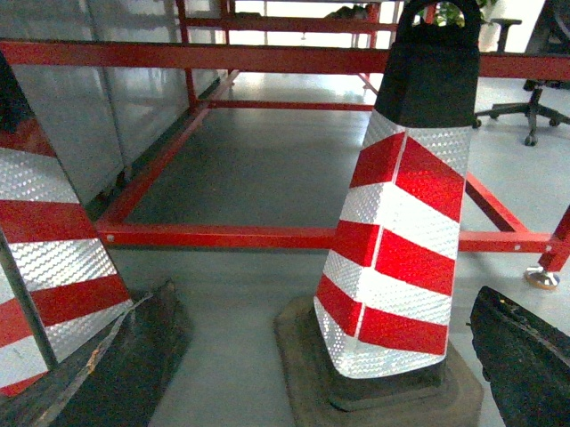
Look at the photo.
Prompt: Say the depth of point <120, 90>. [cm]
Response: ~128.1 centimetres.

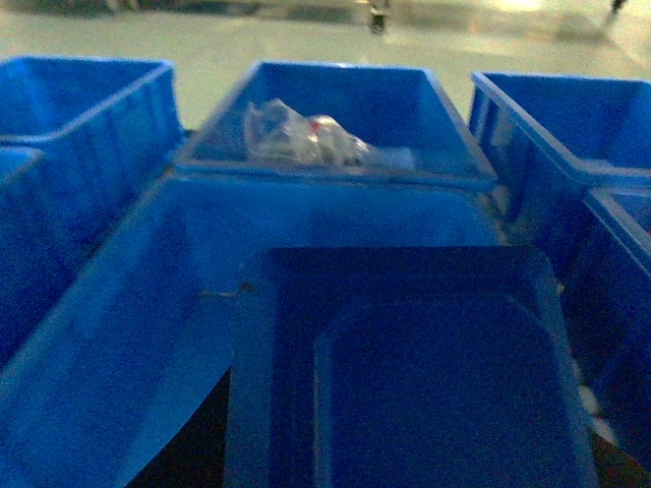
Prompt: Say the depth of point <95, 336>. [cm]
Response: ~29.0 centimetres.

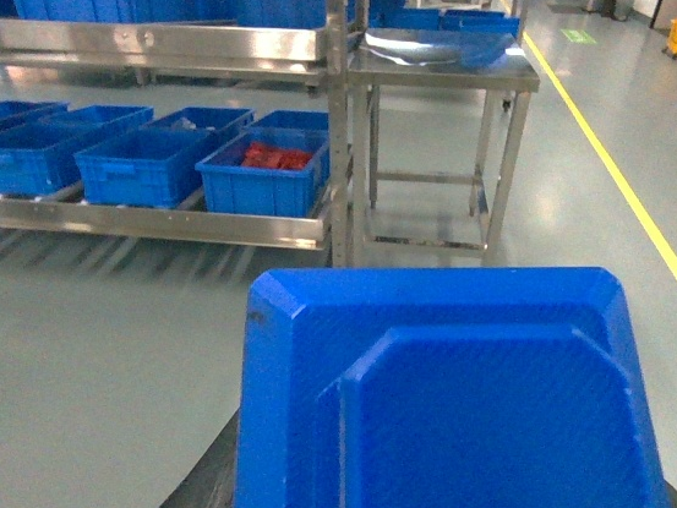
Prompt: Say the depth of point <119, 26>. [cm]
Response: ~132.5 centimetres.

